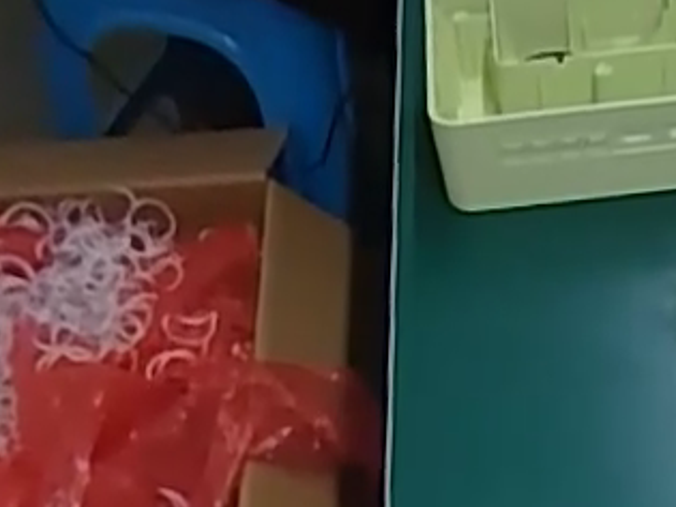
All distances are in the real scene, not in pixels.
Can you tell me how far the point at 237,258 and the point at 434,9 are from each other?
1.757 ft

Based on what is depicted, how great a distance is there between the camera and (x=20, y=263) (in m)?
1.097

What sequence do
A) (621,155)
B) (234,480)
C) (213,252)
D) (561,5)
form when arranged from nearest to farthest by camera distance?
(621,155) → (561,5) → (234,480) → (213,252)

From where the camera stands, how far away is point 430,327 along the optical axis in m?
0.518

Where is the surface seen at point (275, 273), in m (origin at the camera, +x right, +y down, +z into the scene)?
(-0.057, 0.019, 1.257)

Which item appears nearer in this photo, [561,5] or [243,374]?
[561,5]

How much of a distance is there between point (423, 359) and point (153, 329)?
54.3 cm

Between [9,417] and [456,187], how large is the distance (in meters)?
0.600

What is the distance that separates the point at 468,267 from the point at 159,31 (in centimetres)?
82.4

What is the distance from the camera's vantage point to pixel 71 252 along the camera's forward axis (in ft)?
3.577

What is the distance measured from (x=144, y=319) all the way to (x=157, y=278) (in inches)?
1.54

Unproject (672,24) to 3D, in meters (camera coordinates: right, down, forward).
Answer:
(0.152, -0.105, 0.574)

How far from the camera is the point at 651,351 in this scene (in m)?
0.462

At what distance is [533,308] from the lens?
517mm

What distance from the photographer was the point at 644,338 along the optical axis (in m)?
0.470

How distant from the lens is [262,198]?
1165 mm

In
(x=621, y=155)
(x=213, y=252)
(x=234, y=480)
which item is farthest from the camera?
(x=213, y=252)

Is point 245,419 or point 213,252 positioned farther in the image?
point 213,252

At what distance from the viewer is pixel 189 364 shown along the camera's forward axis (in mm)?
1012

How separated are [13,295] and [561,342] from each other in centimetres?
67.5

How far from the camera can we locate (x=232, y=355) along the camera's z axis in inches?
40.31

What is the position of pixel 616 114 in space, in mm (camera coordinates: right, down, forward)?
(106, -53, 484)

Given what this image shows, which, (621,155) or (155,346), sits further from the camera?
(155,346)
